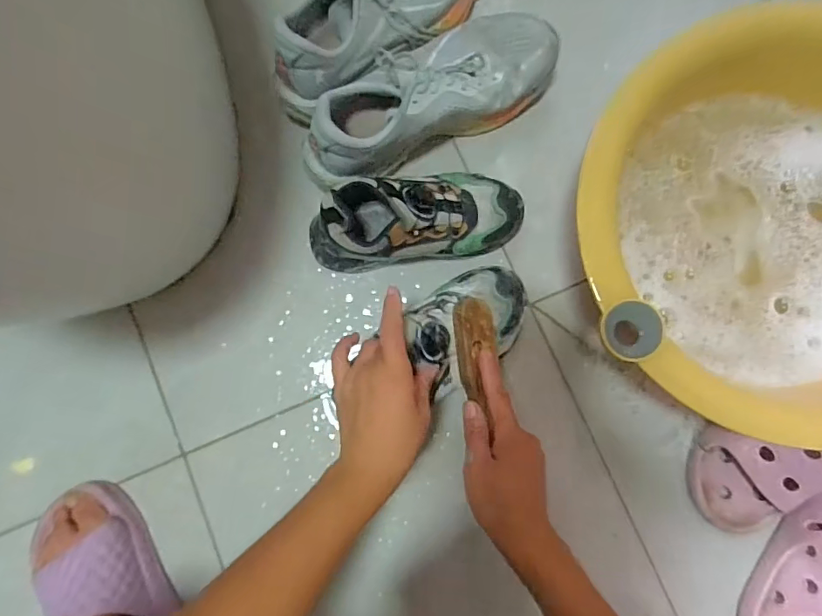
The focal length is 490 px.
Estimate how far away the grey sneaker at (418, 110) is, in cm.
51.8
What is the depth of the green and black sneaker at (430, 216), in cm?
50.2
